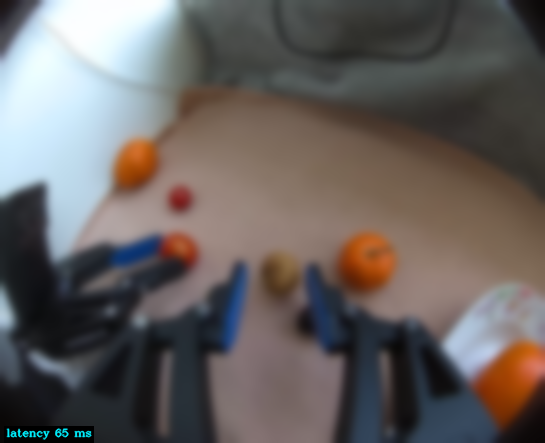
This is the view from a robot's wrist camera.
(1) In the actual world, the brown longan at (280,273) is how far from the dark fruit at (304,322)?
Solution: Roughly 35 millimeters.
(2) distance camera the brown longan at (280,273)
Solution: Roughly 126 millimeters.
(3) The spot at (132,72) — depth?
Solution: Roughly 201 millimeters.
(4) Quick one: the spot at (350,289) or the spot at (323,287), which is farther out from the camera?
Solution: The spot at (350,289).
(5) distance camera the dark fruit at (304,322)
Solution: Roughly 115 millimeters.
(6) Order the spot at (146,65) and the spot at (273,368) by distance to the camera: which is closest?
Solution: The spot at (273,368).
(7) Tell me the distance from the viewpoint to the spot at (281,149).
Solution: Roughly 212 millimeters.
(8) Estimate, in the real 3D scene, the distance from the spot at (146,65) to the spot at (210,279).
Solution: Roughly 317 millimeters.
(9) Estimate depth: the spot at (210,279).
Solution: Roughly 159 millimeters.
